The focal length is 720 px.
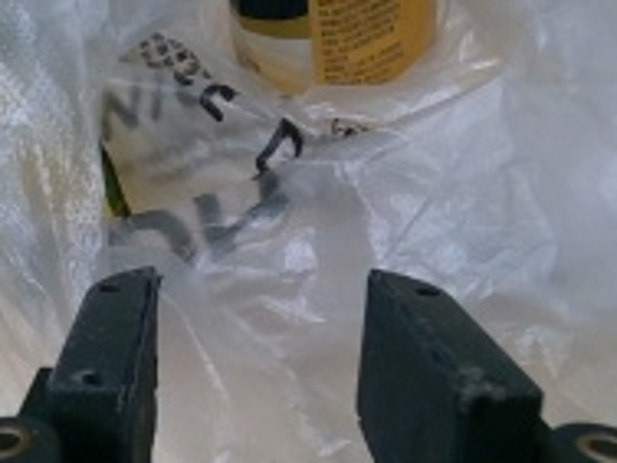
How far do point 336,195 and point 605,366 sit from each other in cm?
6.7

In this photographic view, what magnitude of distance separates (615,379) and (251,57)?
0.130 metres

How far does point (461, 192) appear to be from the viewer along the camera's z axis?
0.173m

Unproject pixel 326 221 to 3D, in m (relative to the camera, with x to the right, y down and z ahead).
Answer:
(0.003, -0.002, 0.169)

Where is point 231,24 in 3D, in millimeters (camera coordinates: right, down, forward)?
(-24, -62, 219)

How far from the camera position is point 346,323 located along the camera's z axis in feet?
0.545

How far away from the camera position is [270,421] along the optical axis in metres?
0.160

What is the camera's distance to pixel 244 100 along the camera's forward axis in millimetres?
195

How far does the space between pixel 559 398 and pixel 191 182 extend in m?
0.106

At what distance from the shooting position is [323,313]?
0.546ft

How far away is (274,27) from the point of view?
20.6 centimetres

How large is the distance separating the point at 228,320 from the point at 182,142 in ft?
0.190

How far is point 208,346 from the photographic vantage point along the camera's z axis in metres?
0.166

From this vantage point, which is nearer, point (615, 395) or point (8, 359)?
point (615, 395)

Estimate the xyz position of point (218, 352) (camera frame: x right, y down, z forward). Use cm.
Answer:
(-2.1, 2.9, 16.6)

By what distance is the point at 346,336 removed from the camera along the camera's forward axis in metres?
0.166

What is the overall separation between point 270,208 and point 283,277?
16 millimetres

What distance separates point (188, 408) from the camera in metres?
0.163

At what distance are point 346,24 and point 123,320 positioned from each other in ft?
0.459
